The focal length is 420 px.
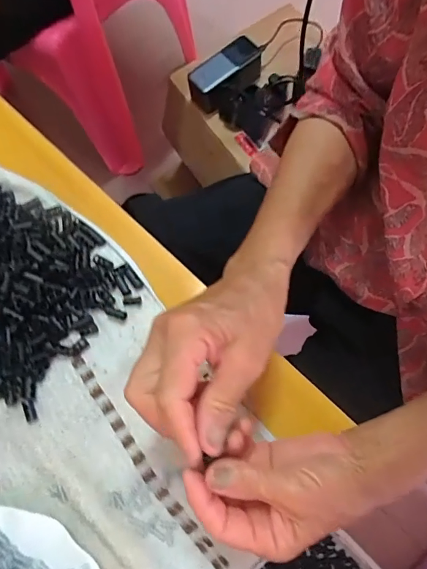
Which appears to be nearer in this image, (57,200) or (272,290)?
(272,290)

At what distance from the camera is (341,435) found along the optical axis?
0.989 ft

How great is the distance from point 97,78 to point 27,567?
2.742 ft

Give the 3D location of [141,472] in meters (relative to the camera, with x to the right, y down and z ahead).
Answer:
(-0.059, 0.158, 0.335)

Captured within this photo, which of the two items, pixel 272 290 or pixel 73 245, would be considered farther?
pixel 73 245

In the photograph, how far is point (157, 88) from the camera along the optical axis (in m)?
1.172

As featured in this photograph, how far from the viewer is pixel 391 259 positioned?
1.140 ft

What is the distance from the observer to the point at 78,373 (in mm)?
369

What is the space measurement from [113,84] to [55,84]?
110mm

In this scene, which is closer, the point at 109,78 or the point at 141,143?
the point at 109,78

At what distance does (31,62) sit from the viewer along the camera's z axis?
804 mm

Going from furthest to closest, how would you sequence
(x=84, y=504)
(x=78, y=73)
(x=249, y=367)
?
(x=78, y=73) → (x=84, y=504) → (x=249, y=367)

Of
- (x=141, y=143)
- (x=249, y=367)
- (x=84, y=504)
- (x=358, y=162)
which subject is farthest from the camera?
(x=141, y=143)

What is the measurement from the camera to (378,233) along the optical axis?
401 millimetres

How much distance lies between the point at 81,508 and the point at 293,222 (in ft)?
0.907

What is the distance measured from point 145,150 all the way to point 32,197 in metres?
0.636

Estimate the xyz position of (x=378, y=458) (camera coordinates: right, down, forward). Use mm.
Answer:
(116, 122, 276)

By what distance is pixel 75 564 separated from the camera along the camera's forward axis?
29.9cm

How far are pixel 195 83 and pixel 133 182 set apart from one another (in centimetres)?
30.9

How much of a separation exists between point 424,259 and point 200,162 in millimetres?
548

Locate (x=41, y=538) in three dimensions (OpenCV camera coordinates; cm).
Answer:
(-13.3, 19.9, 30.9)

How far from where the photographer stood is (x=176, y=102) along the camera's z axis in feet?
2.781

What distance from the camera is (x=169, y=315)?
0.256 m
